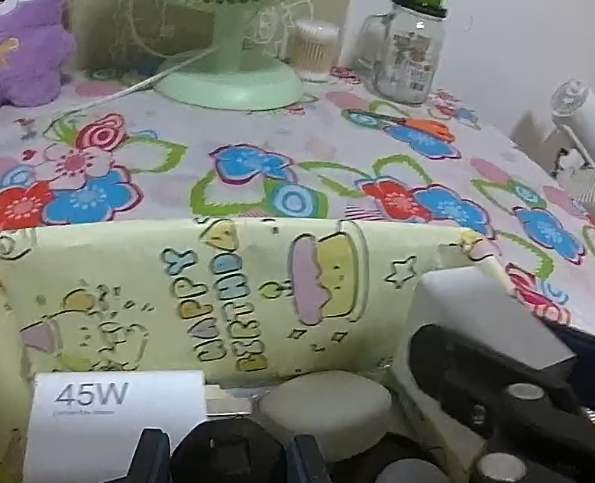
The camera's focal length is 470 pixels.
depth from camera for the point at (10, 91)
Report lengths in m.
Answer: around 0.413 m
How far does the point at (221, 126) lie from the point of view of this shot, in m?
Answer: around 0.433 m
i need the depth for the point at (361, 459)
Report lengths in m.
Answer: around 0.163 m
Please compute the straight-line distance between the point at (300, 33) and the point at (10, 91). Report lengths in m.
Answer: around 0.350 m
